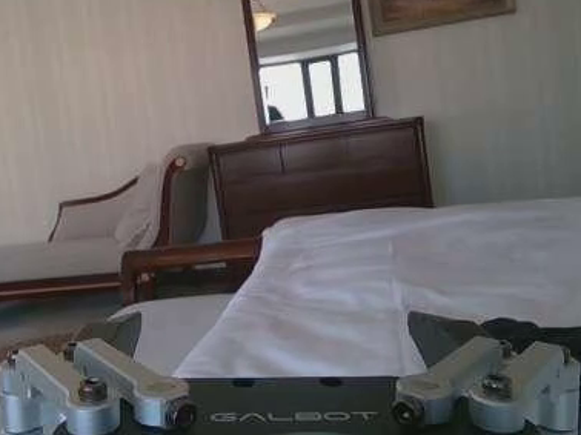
Input: Depth-wise, point (491, 217) or point (100, 174): which comes first? Answer in a sentence.
Output: Checking point (491, 217) against point (100, 174), the one with less depth is point (491, 217).
Input: Please report the distance between the lens and point (503, 160). Use m. No need to be exact. Answer in a sentence.
Output: Seen from the camera, point (503, 160) lies at a depth of 3.6 meters.
Input: I'd like the distance from the camera to point (65, 14). Use m. No need to be exact. Answer in a sentence.
Output: Point (65, 14) appears at a camera distance of 3.8 meters.
